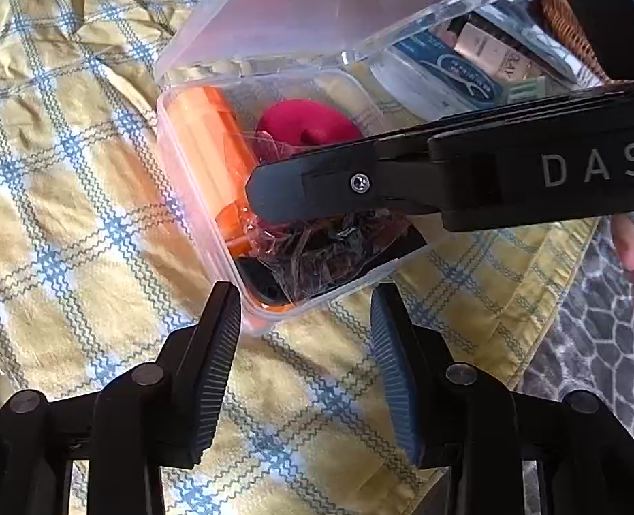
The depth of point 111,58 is 17.9 cm.
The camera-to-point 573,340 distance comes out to 20.8 cm.
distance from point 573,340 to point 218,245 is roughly 20.1 cm
